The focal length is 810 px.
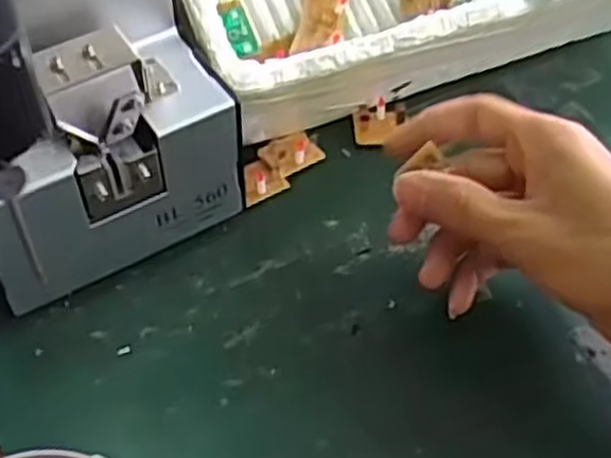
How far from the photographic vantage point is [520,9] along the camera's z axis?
0.41 meters

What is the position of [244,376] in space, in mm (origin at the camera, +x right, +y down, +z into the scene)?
(-27, 65, 355)

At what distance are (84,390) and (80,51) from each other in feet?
0.47

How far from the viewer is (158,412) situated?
13.38 inches

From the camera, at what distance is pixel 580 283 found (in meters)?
0.31

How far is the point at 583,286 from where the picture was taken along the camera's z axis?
1.019 ft

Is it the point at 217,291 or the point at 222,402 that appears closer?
the point at 222,402

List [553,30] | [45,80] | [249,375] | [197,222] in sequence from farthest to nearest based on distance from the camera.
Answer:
[553,30] → [197,222] → [249,375] → [45,80]

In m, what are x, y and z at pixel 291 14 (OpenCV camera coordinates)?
(-0.008, -0.121, 0.457)

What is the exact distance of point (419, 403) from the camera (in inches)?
13.80

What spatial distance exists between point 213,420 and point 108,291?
0.09m

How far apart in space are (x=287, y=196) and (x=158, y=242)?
75 mm

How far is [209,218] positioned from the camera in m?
0.40

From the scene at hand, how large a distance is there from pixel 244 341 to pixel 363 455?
0.07 m

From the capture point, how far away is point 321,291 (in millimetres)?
383

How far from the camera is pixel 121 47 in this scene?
1.091 ft

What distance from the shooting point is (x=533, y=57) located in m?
0.48

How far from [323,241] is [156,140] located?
0.342 ft

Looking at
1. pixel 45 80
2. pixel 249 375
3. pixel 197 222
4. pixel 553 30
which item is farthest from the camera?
pixel 553 30

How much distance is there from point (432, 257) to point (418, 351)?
1.72 inches

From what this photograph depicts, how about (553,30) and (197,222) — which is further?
(553,30)

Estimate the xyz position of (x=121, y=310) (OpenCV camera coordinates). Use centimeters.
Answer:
(-8.6, 3.8, 37.6)

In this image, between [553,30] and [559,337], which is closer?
[559,337]
